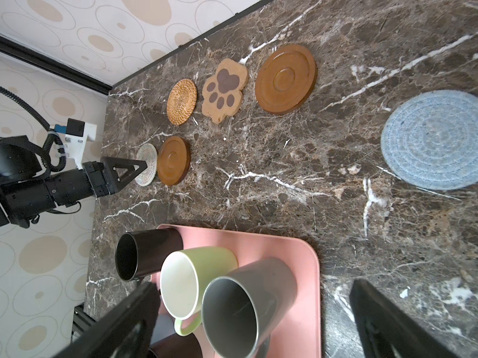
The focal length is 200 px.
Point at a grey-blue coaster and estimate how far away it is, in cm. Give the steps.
Position in the image: (443, 139)
Opposite edges: (430, 189), (455, 90)
Apparent size = √((455 - 430)² + (189 - 90)²) = 102 px
Real size ≈ 10.8 cm
Depth = focal length × real size / apparent size = 200 × 10.8 / 102 = 21.2 cm
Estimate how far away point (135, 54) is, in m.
0.599
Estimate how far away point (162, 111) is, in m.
0.531
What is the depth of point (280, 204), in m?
0.325
